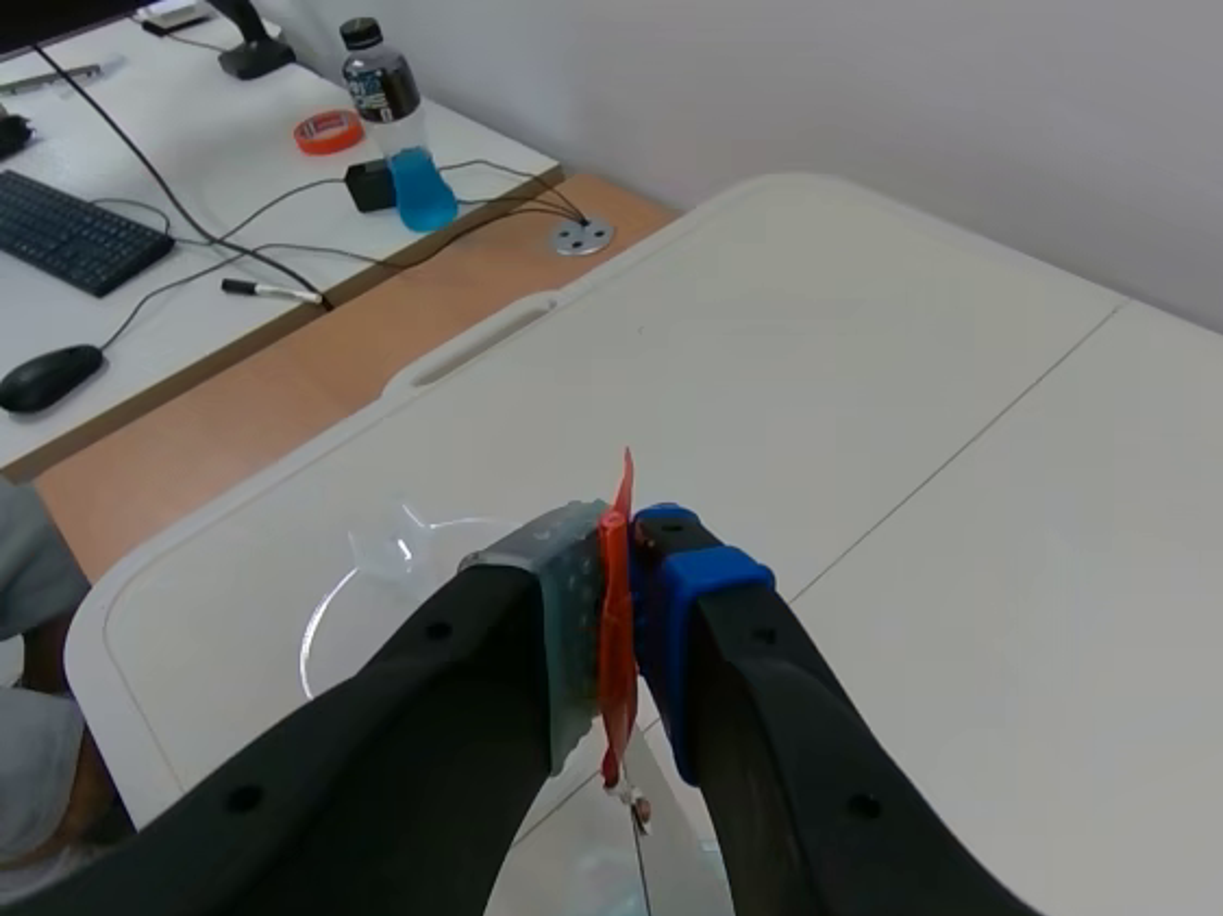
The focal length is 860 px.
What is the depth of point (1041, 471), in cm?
41.5
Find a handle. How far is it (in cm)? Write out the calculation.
Location: (438, 364)
Edges: (382, 397), (553, 293)
Size in pixels = √((553 − 382)² + (397 − 293)²) = 200 px
True size ≈ 13.0 cm
Depth = focal length × true size ÷ size in pixels = 860 × 13.0 ÷ 200 = 55.9 cm
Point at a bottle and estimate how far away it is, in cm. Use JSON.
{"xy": [379, 77], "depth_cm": 87.6}
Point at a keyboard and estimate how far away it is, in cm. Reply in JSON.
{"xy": [59, 233], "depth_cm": 107.8}
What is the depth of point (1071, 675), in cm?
34.7
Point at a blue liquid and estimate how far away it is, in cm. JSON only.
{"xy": [427, 207], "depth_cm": 100.6}
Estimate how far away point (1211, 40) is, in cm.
48.4
